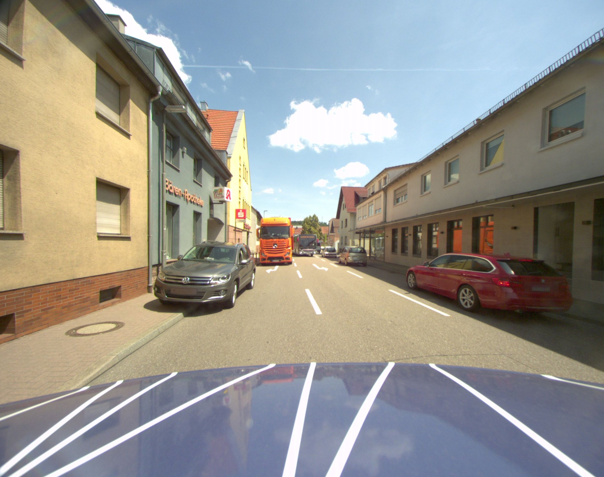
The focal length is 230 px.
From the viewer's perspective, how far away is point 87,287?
199 inches

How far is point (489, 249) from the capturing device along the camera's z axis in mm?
11933

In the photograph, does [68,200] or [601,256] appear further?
[601,256]

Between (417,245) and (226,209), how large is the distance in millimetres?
13347

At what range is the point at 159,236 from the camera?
781 centimetres

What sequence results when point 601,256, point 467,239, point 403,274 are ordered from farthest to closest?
point 403,274
point 467,239
point 601,256

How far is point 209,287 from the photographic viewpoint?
5.33 metres

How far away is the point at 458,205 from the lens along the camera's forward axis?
11.3 m

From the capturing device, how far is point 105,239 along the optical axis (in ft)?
19.3

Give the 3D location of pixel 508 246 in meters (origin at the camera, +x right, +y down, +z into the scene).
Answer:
(7.84, 0.29, 8.34)

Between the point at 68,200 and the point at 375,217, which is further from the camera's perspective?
the point at 375,217

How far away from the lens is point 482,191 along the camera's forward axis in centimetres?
972

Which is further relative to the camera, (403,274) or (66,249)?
(403,274)

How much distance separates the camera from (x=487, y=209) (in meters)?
8.07

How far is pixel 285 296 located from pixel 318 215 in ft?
234

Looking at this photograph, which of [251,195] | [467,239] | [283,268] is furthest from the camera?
[251,195]

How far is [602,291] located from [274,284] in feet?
33.2

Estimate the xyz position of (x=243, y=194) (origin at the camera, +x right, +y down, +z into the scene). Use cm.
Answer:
(-550, -418, 2281)

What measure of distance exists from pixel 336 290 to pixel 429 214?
9265mm

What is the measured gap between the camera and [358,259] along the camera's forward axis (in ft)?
55.6

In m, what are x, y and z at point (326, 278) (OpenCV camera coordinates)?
(1.25, 1.96, 11.10)

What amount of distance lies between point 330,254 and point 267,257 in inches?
494

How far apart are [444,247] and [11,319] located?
14877 millimetres
